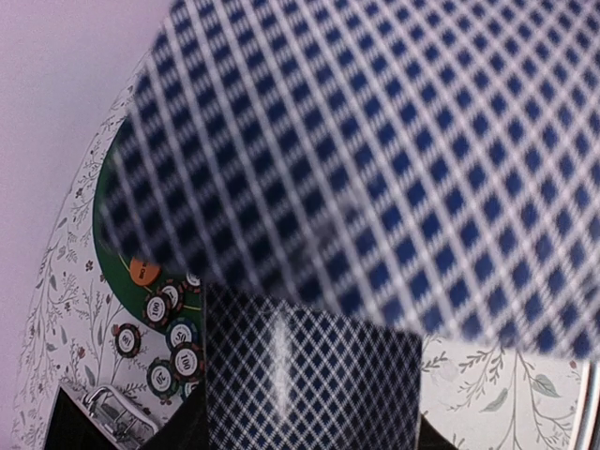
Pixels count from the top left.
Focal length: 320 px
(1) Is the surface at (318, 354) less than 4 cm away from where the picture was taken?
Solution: No.
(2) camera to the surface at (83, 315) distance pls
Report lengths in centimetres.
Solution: Approx. 33.9 cm.
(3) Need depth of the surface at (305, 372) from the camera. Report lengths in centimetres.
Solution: Approx. 6.7 cm.
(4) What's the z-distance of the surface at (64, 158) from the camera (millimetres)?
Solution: Approx. 432 mm.
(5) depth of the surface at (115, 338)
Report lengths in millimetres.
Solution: Approx. 309 mm.
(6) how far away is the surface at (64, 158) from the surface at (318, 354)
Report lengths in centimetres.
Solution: Approx. 55.5 cm.
